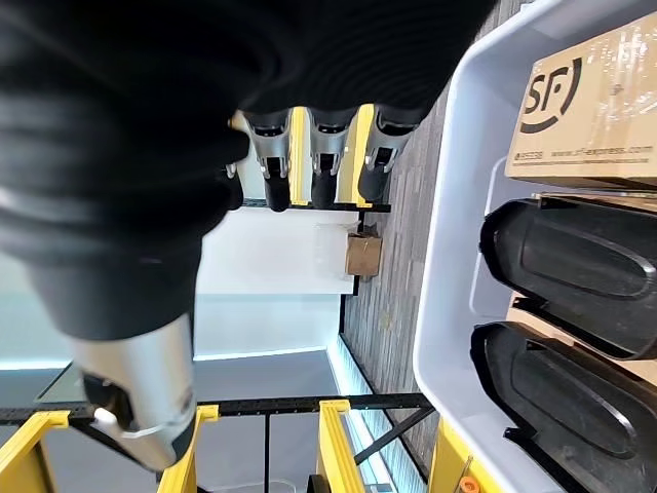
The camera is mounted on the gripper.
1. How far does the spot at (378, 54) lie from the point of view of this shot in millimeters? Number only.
68
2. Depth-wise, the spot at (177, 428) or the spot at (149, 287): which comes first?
spot at (149, 287)
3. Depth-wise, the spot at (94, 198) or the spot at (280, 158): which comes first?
spot at (94, 198)
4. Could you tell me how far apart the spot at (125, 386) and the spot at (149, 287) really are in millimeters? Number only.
26
